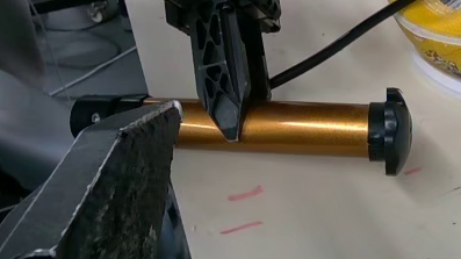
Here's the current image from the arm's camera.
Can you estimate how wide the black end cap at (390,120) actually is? 23 mm
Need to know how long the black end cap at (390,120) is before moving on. 46 mm
